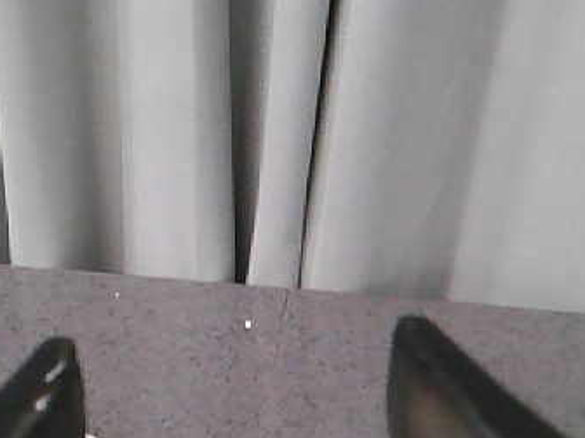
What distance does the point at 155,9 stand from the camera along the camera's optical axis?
58.3cm

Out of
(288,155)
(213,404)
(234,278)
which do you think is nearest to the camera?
(213,404)

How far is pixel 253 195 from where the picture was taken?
662 mm

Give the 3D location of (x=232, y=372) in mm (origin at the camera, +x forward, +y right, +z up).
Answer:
(592, -41, -105)

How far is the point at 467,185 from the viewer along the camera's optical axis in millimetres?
672

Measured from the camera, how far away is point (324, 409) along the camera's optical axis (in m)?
0.566

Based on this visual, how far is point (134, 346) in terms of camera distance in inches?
24.08

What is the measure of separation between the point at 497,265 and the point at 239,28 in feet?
0.911

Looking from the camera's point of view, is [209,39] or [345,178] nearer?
[209,39]

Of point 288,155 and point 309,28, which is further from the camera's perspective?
point 288,155

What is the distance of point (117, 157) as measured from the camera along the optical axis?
67.0 centimetres

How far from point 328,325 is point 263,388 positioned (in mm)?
84

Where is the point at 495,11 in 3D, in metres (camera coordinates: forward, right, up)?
(0.599, 0.140, 0.144)

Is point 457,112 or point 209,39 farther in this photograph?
point 457,112

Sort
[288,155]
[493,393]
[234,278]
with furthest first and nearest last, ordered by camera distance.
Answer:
[234,278] → [288,155] → [493,393]

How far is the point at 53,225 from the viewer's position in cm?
68.7

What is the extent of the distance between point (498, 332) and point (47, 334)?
32.6cm

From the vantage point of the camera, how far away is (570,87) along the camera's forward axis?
60.4 centimetres

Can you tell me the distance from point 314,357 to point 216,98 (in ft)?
0.641

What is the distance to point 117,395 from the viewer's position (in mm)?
568

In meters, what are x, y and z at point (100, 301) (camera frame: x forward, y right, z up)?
(0.657, -0.148, -0.064)

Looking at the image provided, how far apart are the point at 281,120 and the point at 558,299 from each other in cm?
25.9

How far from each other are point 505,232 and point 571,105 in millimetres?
117
